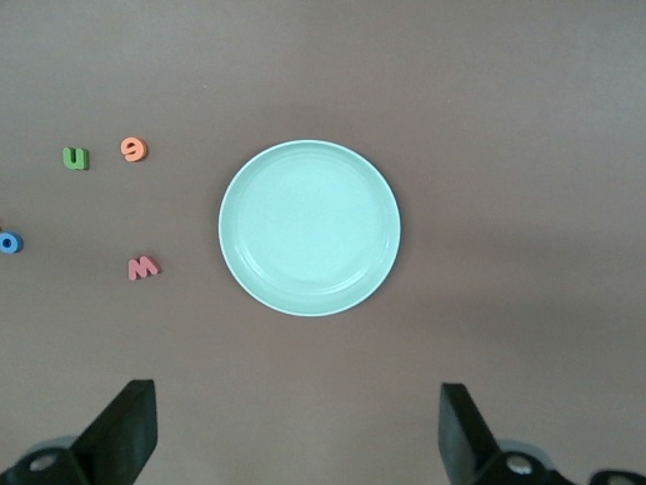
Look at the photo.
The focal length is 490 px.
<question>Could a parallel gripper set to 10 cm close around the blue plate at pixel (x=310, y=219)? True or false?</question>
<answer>False.</answer>
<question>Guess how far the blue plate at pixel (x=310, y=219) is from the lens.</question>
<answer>546 mm.</answer>
